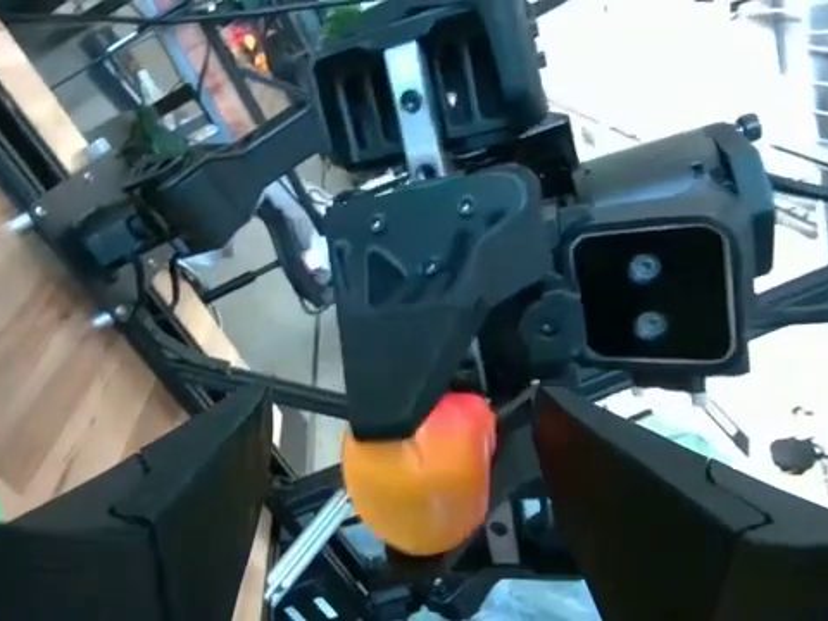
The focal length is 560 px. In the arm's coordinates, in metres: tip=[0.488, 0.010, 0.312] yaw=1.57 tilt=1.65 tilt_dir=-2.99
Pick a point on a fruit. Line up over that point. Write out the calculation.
Fruit: at (425, 470)
Going straight down, the gripper lands at: (401, 412)
Error right in the image ≈ 0.008 m
Error up in the image ≈ -0.010 m
Image right, in the arm's axes = (cos(yaw), sin(yaw)) = (cos(1.57), sin(1.57)) = (0.001, 1.000)
Image up, in the arm's axes = (-sin(yaw), cos(yaw)) = (-1.000, 0.001)
Move = error right * image right + error up * image up = 0.008 * (0.001, 1.000) + (-0.010) * (-1.000, 0.001) = (0.010, 0.008) m
Target = tip + move = (0.488, 0.010) + (0.010, 0.008) = (0.498, 0.018) m
Distance to move = sqrt(0.010^2 + 0.008^2) = 0.013 m
Lined up before moving (within 0.02 m)? 0.013 < 0.02, so yes
